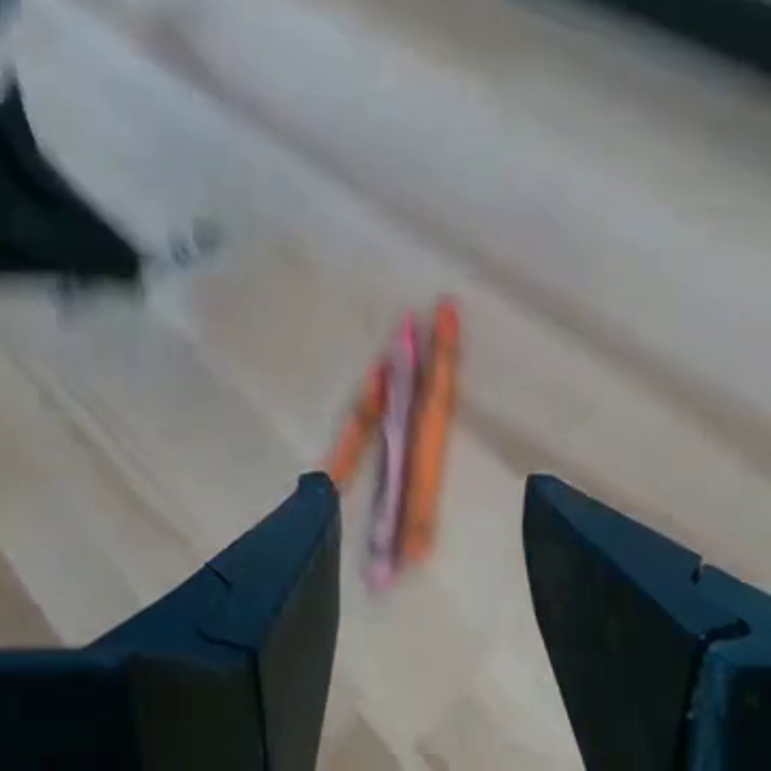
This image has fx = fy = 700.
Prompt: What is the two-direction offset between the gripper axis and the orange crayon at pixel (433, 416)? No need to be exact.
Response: 1 cm right and 4 cm down.

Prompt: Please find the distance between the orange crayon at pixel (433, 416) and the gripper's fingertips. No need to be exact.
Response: 12 cm.

